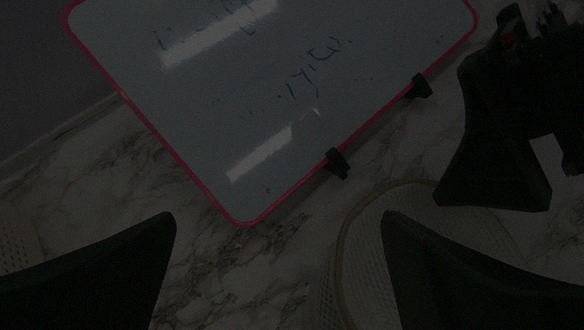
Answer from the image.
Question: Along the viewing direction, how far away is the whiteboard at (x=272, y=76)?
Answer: 39 cm

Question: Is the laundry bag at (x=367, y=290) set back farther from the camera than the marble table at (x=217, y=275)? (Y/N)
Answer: N

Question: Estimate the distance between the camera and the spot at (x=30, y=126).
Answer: 51 cm

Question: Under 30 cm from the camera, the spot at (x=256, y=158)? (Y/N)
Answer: N

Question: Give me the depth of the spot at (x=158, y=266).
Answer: 13 cm

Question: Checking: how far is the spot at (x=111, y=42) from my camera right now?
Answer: 36 cm

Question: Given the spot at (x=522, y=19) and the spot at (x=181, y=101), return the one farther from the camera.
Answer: the spot at (x=181, y=101)

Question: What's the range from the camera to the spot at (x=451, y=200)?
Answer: 25 cm

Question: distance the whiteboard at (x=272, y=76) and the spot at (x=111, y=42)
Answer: 17 cm

